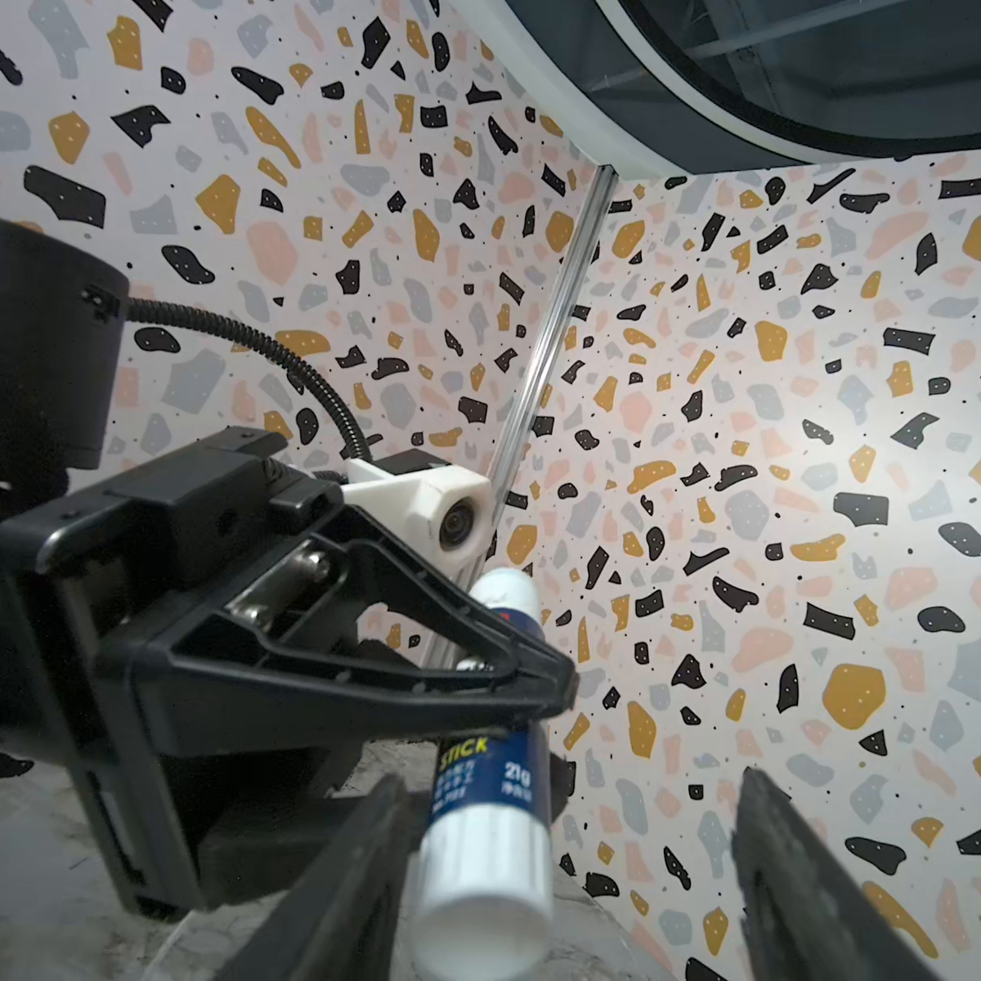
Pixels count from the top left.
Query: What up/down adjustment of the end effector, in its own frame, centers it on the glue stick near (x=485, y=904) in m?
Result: 0.010 metres down.
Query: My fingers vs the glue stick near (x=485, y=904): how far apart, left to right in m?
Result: 0.013 metres left.
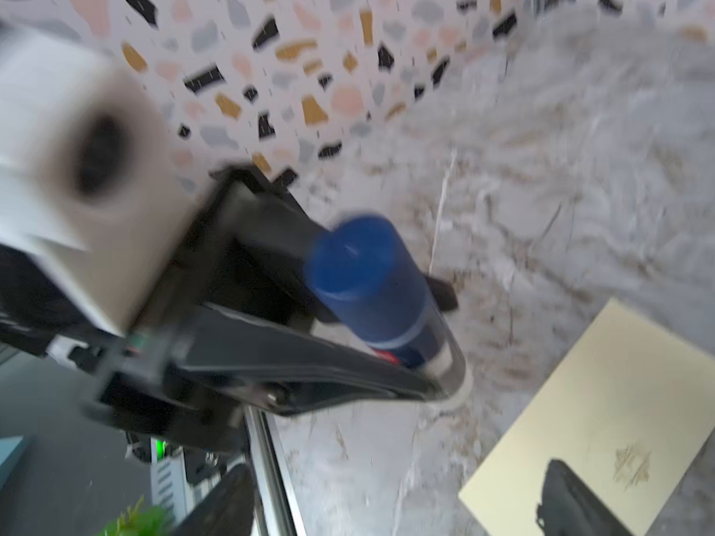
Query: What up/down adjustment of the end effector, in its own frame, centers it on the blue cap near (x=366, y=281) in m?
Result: 0.042 metres up.
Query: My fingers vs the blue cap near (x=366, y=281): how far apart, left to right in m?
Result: 0.006 metres left.
